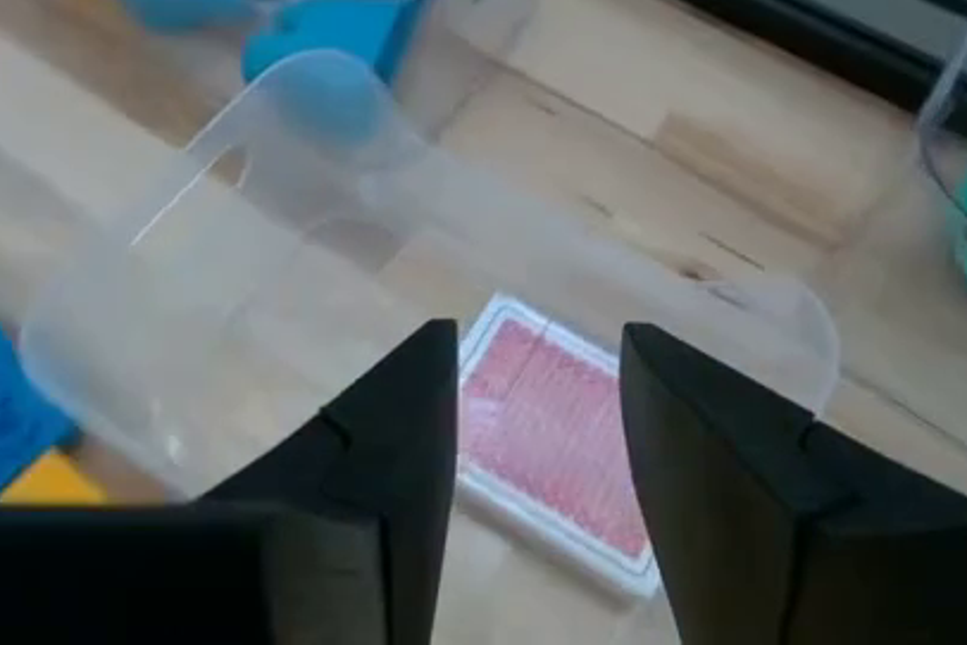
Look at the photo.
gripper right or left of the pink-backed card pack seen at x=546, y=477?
left
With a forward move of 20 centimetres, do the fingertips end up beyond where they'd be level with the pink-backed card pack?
yes
